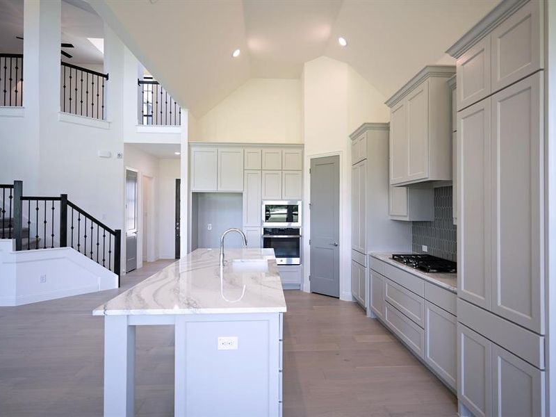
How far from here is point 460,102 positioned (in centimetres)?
209

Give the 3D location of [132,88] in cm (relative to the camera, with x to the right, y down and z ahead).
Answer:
(-309, -255, 667)

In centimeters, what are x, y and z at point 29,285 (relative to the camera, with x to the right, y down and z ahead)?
(-365, 114, 466)

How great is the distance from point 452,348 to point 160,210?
767 centimetres

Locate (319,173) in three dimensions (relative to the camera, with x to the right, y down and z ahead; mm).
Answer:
(715, -602, 5286)

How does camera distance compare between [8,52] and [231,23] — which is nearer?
[231,23]

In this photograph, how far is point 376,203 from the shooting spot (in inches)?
161

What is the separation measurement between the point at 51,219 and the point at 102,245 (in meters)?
1.03

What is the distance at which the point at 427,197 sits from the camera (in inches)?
138

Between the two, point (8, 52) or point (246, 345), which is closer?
point (246, 345)

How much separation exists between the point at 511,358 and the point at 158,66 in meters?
4.29

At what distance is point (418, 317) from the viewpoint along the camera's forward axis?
9.04ft

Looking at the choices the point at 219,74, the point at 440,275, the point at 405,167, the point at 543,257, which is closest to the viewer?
the point at 543,257

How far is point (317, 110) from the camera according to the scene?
529cm

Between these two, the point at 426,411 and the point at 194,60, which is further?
the point at 194,60

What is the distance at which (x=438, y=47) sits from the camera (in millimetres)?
3354

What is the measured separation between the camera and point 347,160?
16.2 ft

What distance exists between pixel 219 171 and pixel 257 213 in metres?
1.03

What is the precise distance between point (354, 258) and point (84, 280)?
4.42 metres

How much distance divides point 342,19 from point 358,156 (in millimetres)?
1823

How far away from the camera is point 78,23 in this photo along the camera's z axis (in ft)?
23.4

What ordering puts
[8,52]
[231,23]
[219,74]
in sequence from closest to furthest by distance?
[231,23] → [219,74] → [8,52]

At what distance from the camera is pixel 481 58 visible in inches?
73.6
